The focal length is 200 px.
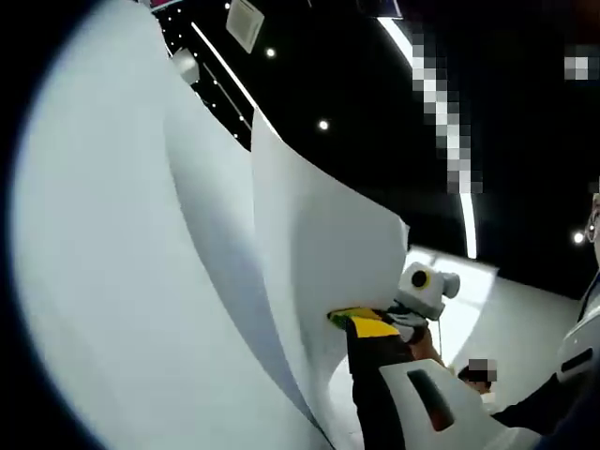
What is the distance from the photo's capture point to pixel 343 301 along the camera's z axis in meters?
0.141

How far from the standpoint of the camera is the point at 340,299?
14.1 centimetres

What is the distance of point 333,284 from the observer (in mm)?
137

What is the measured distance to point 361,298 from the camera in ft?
0.479

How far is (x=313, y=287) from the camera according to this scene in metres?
0.133

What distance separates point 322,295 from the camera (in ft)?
0.447
